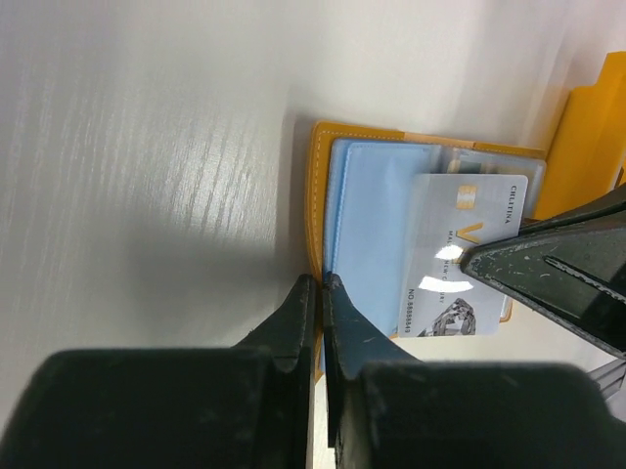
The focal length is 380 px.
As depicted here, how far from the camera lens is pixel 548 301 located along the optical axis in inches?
7.01

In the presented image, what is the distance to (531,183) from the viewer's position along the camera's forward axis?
19.1cm

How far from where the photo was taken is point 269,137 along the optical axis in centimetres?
12.7

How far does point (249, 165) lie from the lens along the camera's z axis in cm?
12.5

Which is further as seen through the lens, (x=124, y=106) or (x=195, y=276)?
(x=195, y=276)

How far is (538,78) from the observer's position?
0.227 m

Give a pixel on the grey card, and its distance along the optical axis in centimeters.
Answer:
(457, 253), 17.9 centimeters

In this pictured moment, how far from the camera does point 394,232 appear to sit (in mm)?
164

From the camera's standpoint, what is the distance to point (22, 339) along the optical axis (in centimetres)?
9.8

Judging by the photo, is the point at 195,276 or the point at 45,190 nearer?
the point at 45,190

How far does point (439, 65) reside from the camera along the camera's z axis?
0.170m

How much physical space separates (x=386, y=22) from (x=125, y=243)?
0.401ft

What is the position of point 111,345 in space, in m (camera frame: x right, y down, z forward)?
(-0.061, 0.033, 0.112)

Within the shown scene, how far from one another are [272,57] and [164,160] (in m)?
0.047

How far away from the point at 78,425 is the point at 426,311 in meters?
0.171

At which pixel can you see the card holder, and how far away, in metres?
(316, 195), 0.139 metres

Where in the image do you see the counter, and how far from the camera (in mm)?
(146, 147), 104 mm

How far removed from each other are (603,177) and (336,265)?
0.184 m

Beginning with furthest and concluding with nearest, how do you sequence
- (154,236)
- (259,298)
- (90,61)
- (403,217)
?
(403,217), (259,298), (154,236), (90,61)

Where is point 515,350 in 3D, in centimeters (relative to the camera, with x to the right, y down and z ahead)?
(16.6, 9.6, 31.7)
